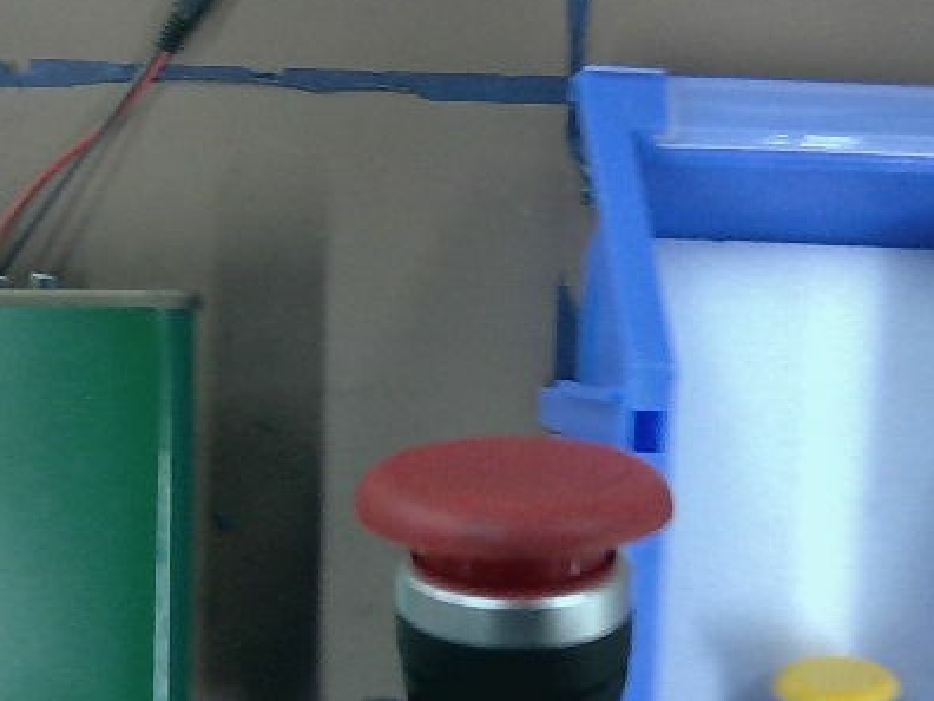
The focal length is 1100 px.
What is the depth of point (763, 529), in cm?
37.5
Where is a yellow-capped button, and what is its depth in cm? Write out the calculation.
Position in the image: (831, 688)
Opposite edges: (774, 689), (899, 689)
Size in pixels = 899 - 774 = 125 px
True size: about 3.9 cm
Distance = focal length * true size / size in pixels = 1100 * 3.9 / 125 = 34.3 cm
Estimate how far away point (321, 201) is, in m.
0.39
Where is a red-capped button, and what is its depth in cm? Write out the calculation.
Position in the image: (496, 515)
Opposite edges: (359, 515), (668, 515)
Size in pixels = 668 - 359 = 309 px
True size: about 4.0 cm
Distance = focal length * true size / size in pixels = 1100 * 4.0 / 309 = 14.2 cm
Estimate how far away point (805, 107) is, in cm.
34.4
